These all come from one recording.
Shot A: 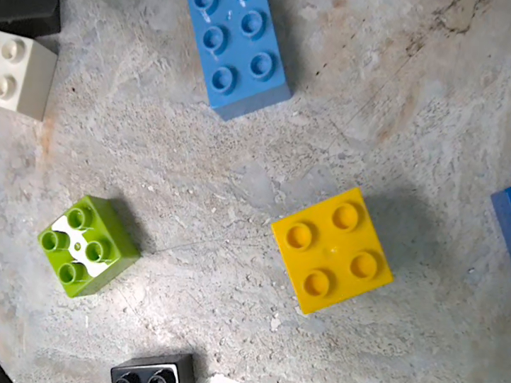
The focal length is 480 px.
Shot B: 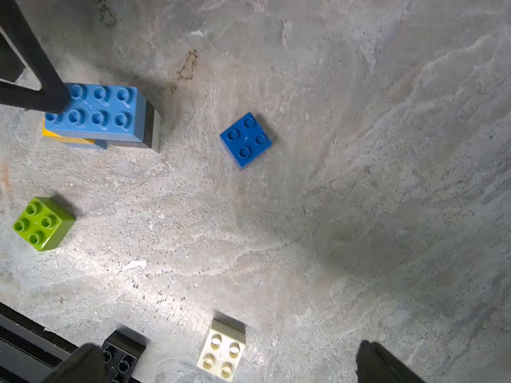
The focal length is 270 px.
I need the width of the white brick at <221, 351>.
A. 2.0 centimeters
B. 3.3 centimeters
B
